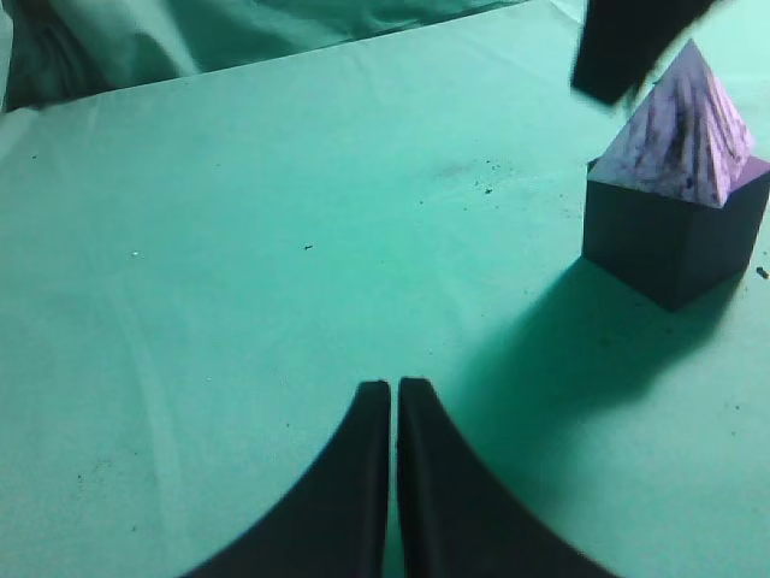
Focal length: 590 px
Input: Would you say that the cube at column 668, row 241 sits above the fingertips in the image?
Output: yes
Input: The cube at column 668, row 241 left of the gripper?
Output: no
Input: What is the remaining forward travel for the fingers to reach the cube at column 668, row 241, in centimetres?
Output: about 11.9 cm
